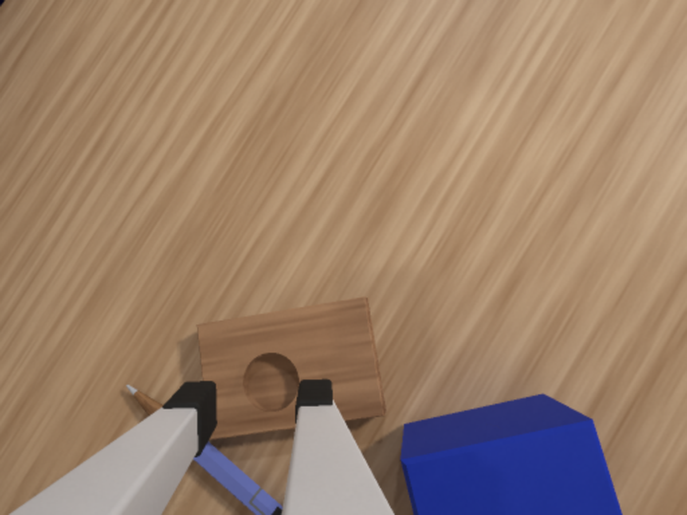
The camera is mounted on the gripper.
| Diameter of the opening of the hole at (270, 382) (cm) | 2.3 |
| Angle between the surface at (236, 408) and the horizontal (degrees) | 0 |
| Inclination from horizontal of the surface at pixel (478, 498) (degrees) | 0 |
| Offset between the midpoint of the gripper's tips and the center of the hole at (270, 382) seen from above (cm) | 1.5 |
